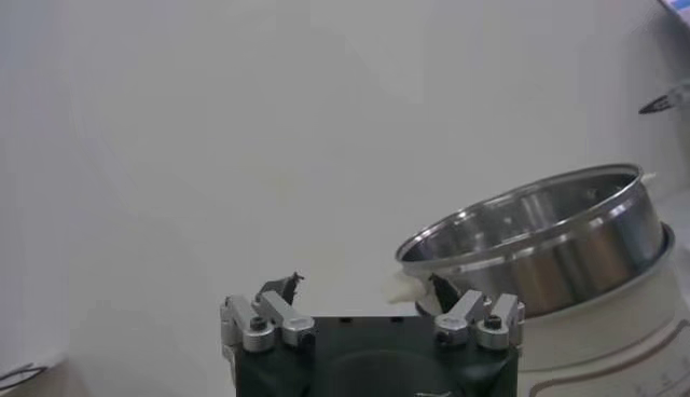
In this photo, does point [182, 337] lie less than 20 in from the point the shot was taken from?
no

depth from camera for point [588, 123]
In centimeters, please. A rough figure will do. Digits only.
77

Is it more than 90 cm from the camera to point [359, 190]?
no

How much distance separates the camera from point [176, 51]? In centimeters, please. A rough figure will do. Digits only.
64

